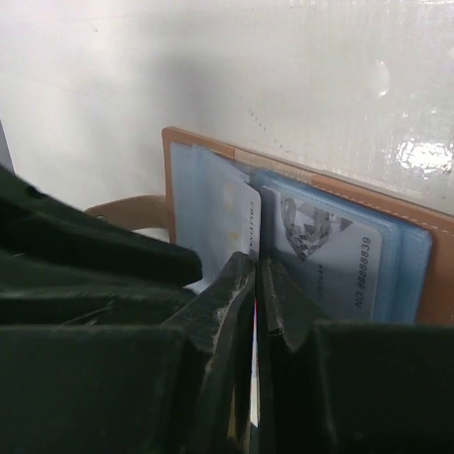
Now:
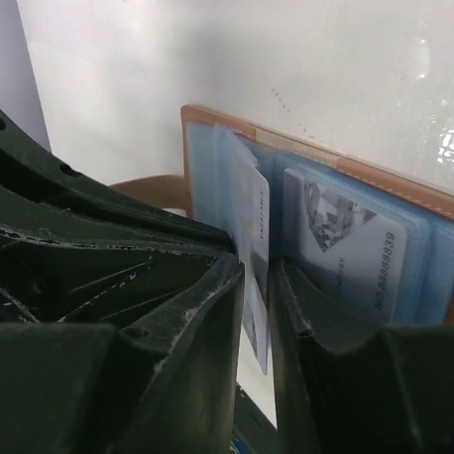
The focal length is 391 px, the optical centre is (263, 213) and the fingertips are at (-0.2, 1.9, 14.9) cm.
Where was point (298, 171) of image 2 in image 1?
[275, 188]
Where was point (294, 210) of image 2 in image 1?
[271, 223]
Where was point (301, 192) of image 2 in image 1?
[278, 207]
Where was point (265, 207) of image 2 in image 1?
[255, 216]
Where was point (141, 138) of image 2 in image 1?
[117, 160]
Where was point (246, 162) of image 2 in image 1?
[231, 176]
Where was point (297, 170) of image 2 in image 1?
[274, 186]
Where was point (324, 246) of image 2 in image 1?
[303, 255]
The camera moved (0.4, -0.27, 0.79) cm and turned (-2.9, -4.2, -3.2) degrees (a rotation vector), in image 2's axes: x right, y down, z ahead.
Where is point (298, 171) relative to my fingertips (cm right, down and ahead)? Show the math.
Same point in image 1: (275, 188)
Lens distortion: small
With the camera's turn undone = (275, 188) rotated by (2.9, 4.2, 3.2) degrees = (306, 169)
Shift in x = 306 − 298 = 8 px, too small to triangulate
Depth by eye ≈ 13.3 cm
Right of the camera = (x − centre x) × depth / focal length = (298 − 263) × 13.3 / 391 = 1.2 cm
Down from the camera = (y − centre y) × depth / focal length = (171 − 213) × 13.3 / 391 = -1.4 cm
From the fingertips = (right, down, depth) − fingertips = (1.2, -1.4, 13.3) − (-0.2, 1.9, 14.9) = (1.4, -3.3, -1.6) cm
Is that point where the fingertips would close? no
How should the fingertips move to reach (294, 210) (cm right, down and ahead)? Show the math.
Same point in image 1: (271, 223)
Lens distortion: small
With the camera's turn undone = (271, 223) rotated by (2.9, 4.2, 3.2) degrees = (300, 204)
Shift in x = 300 − 294 = 6 px, too small to triangulate
Depth by eye ≈ 13.8 cm
Right of the camera = (x − centre x) × depth / focal length = (294 − 263) × 13.8 / 391 = 1.1 cm
Down from the camera = (y − centre y) × depth / focal length = (210 − 213) × 13.8 / 391 = -0.1 cm
From the fingertips = (right, down, depth) − fingertips = (1.1, -0.1, 13.8) − (-0.2, 1.9, 14.9) = (1.3, -2.0, -1.1) cm
Is that point where the fingertips would close? no
